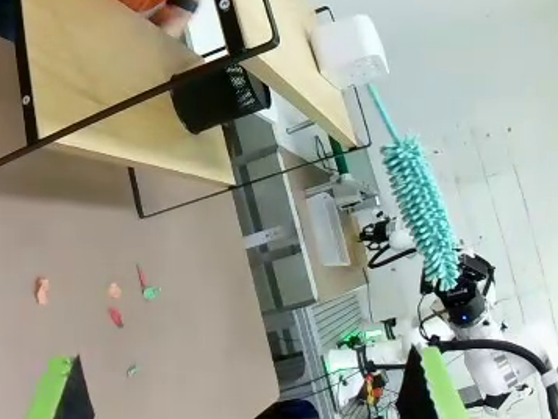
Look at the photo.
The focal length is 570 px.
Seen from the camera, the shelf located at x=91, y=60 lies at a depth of 20.2in.
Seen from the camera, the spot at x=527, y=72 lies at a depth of 134.5in.
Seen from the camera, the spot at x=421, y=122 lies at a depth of 145.5in.
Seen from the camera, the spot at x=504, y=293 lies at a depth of 136.9in.
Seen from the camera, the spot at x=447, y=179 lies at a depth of 143.0in.
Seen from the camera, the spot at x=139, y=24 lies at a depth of 25.4in.
